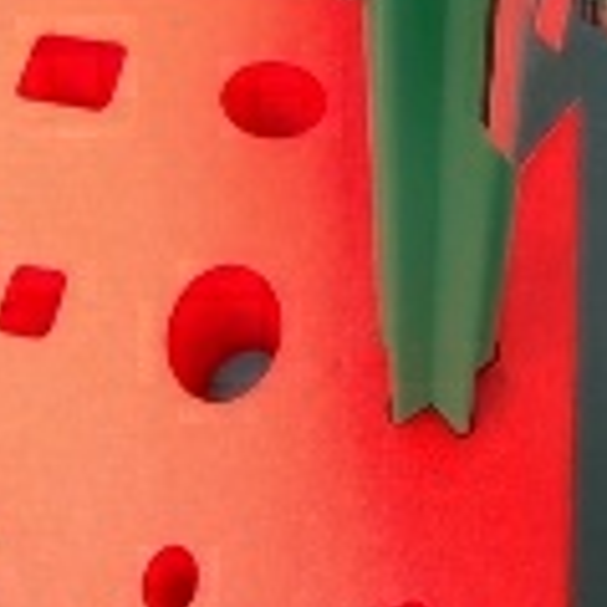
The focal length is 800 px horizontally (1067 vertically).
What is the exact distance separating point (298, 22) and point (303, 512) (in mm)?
138

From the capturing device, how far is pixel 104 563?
0.766ft

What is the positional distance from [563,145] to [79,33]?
18.1cm

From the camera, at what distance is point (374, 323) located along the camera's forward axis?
25.0 cm

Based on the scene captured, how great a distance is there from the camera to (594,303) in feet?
0.977

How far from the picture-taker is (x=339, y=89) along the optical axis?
0.928 feet

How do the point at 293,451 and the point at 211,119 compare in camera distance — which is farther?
the point at 211,119

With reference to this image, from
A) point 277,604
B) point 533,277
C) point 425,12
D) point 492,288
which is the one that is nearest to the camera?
point 425,12

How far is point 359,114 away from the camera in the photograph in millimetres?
278

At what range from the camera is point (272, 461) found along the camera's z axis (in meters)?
0.238

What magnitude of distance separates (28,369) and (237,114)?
0.323ft

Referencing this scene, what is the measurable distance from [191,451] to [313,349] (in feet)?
0.137

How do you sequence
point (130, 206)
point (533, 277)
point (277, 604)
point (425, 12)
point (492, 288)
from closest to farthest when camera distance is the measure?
1. point (425, 12)
2. point (492, 288)
3. point (277, 604)
4. point (533, 277)
5. point (130, 206)

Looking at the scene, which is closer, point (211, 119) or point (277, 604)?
point (277, 604)

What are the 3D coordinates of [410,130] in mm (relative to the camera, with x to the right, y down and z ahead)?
(21, -25, 153)

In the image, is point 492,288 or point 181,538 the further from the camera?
point 181,538

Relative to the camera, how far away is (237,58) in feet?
0.958

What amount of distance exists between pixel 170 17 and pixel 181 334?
3.77 inches

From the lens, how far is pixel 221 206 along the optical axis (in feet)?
0.887

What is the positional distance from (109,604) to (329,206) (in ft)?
0.360

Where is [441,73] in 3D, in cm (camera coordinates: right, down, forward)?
(2.6, -3.2, 14.5)

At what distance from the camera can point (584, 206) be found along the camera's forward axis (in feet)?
1.027

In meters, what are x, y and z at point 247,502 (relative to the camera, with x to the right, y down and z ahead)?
(-0.015, 0.041, 0.235)
